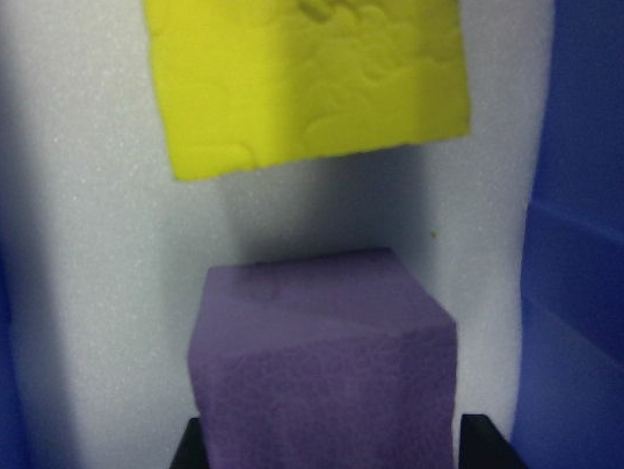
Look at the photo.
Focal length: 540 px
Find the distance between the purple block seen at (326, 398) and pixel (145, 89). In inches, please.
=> 4.4
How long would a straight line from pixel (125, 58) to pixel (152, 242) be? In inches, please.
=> 2.3
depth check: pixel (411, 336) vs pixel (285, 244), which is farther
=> pixel (285, 244)
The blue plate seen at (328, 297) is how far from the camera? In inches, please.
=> no blue plate in this image
